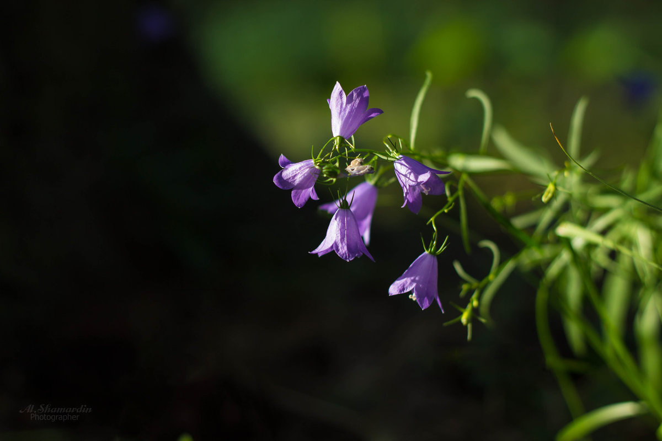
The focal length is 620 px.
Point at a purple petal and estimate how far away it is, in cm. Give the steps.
Pixel: (419, 280)
Edges: (414, 294), (431, 254)
Size in the image = √((431 - 414)² + (294 - 254)²) = 43 px
Physical size ≈ 1.1 cm
Distance from the camera = focal length × physical size / size in the image = 620 × 1.1 / 43 = 15.9 cm
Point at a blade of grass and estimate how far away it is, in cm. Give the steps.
Pixel: (417, 108)
Edges: (410, 148), (428, 70)
Size in the image = √((428 - 410)² + (148 - 70)²) = 80 px
Physical size ≈ 2.2 cm
Distance from the camera = focal length × physical size / size in the image = 620 × 2.2 / 80 = 17.1 cm
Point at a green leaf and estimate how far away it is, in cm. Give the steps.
Pixel: (618, 294)
Edges: (615, 332), (621, 254)
Size in the image = √((621 - 615)² + (332 - 254)²) = 78 px
Physical size ≈ 3.1 cm
Distance from the camera = focal length × physical size / size in the image = 620 × 3.1 / 78 = 24.6 cm
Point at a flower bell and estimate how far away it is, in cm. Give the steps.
Pixel: (358, 207)
Edges: (355, 186), (367, 245)
Size in the image = √((367 - 355)² + (245 - 186)²) = 60 px
Physical size ≈ 1.7 cm
Distance from the camera = focal length × physical size / size in the image = 620 × 1.7 / 60 = 17.6 cm
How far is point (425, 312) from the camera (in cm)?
33.3
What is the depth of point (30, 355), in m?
0.274
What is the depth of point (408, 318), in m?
0.333
